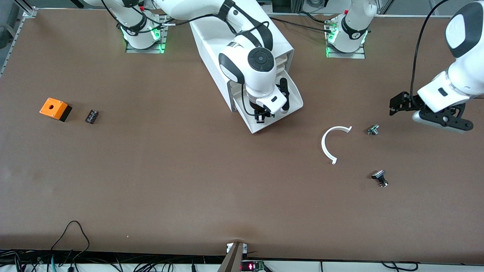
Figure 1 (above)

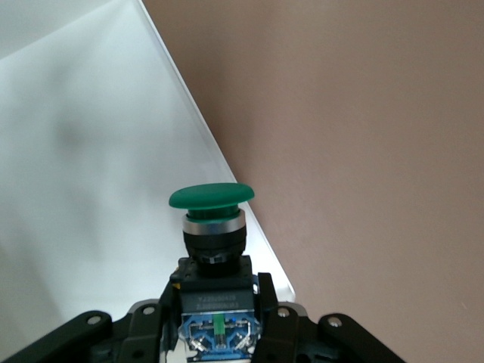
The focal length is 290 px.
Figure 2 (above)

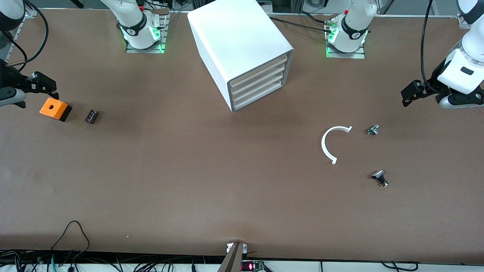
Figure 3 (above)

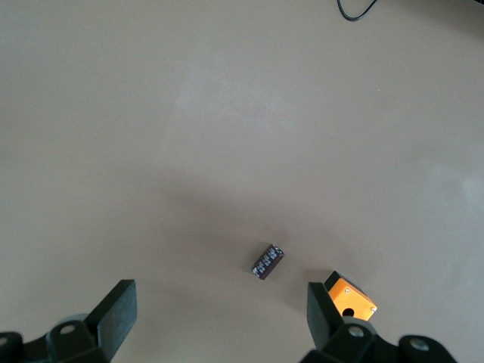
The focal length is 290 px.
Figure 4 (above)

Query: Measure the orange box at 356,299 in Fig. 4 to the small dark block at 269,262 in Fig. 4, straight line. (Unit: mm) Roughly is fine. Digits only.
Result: 161
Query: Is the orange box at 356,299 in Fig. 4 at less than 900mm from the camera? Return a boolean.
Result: True
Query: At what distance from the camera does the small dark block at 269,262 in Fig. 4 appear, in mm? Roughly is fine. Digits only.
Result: 523
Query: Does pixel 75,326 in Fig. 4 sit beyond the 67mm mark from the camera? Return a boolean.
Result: True
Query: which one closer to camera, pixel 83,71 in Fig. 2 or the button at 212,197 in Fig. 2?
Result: button at 212,197 in Fig. 2
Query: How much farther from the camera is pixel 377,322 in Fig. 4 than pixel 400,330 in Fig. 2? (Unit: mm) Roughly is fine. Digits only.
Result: 264
